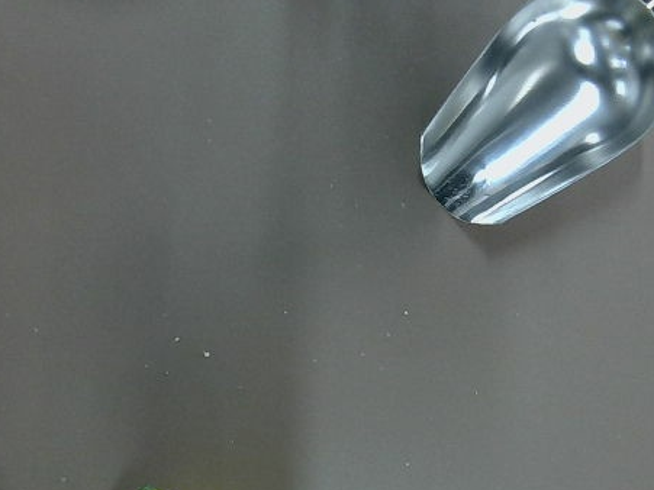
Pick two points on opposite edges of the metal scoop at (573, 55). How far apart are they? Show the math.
Real span: about 9.5 cm
Edges: (522, 9), (652, 125)
Apparent span = sqrt((652 - 522)^2 + (125 - 9)^2) = 174 px
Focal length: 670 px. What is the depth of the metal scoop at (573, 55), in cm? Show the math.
Depth = focal length * real span / apparent span = 670 * 9.5 / 174 = 36.6 cm
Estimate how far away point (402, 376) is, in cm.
38.7
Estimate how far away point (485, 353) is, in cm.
38.9
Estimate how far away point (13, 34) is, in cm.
40.4
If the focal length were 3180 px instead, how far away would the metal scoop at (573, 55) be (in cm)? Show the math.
Depth = focal length * real span / apparent span = 3180 * 9.5 / 174 = 173.6 cm
